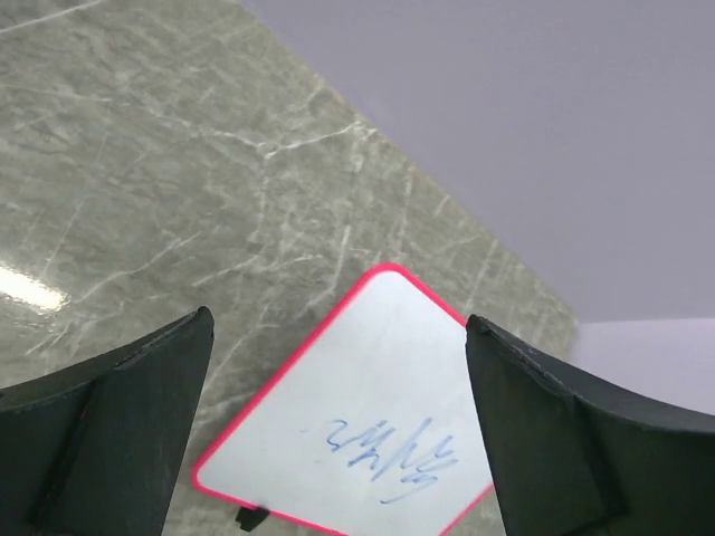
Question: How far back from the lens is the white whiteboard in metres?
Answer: 0.438 m

